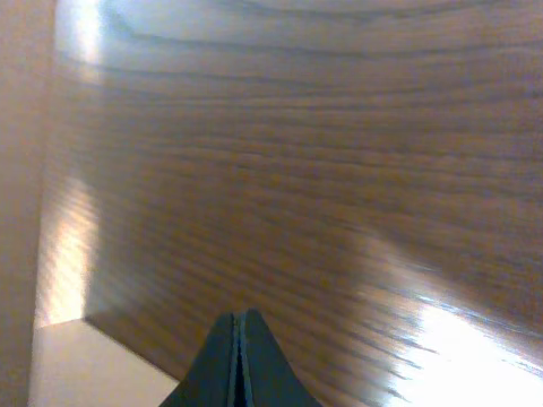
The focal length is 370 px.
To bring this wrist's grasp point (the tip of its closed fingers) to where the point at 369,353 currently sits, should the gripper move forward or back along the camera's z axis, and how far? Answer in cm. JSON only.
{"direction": "forward", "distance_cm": 2.3}

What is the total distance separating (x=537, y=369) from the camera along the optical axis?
0.09 meters

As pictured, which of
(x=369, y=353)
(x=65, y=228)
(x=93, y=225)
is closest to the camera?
(x=369, y=353)

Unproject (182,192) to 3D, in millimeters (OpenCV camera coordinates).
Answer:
(-42, -5, 171)

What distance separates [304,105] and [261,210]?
4.2 centimetres

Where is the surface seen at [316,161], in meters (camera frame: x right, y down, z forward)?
(0.015, -0.015, 0.127)

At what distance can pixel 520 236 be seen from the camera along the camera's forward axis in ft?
0.31

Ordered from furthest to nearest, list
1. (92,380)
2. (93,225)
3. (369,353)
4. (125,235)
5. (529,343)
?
(93,225)
(125,235)
(92,380)
(369,353)
(529,343)

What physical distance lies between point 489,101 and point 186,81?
0.12 m

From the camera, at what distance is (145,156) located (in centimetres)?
18.8

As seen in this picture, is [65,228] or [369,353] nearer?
[369,353]

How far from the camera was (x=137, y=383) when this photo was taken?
0.18 m

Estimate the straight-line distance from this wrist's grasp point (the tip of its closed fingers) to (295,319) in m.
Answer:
0.04

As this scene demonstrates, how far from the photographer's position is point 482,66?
98mm

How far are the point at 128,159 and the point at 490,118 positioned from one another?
169 mm

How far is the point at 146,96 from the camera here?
18.7 cm

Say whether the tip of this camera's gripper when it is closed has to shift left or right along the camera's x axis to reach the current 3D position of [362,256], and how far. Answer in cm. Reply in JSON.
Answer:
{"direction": "right", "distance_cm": 3.7}

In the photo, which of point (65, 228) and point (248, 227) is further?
point (65, 228)

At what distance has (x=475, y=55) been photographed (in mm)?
98

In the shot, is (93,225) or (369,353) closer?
(369,353)

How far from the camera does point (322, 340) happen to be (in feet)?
0.42

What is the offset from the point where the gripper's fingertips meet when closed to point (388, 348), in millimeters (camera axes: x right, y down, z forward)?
(44, 10, 20)

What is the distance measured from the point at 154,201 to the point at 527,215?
0.15m

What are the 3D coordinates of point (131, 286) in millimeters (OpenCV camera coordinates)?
(-79, 47, 200)

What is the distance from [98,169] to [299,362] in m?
0.17

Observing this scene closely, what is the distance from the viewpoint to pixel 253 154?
14.4cm
